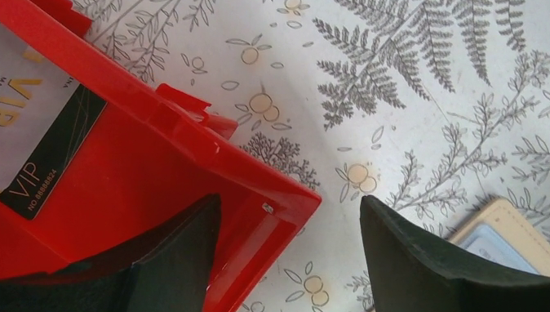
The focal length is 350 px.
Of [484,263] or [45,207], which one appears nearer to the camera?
[484,263]

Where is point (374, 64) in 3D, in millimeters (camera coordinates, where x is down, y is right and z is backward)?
(-46, 50, -171)

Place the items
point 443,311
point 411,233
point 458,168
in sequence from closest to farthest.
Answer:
point 443,311
point 411,233
point 458,168

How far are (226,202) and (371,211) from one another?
80 millimetres

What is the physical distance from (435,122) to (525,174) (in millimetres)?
52

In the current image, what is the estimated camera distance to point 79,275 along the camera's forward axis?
0.220 ft

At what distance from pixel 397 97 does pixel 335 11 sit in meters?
0.053

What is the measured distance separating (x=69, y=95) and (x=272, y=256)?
13.2cm

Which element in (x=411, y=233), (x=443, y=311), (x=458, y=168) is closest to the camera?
(x=443, y=311)

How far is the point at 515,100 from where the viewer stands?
16.6 cm

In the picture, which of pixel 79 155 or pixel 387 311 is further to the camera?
pixel 79 155

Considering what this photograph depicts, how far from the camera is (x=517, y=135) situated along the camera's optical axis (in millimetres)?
166

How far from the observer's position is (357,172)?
175 millimetres

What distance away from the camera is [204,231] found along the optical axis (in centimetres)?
12.3

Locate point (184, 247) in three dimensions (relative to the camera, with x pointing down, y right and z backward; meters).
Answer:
(0.026, -0.026, -0.102)

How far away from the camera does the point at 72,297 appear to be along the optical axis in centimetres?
5.2

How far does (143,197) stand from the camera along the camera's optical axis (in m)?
0.185

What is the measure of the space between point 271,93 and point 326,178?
51mm

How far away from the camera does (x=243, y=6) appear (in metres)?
0.176

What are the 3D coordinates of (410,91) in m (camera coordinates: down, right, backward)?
(-0.032, 0.067, -0.170)

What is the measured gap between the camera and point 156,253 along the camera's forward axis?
0.278 feet

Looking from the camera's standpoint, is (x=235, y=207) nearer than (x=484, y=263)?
No
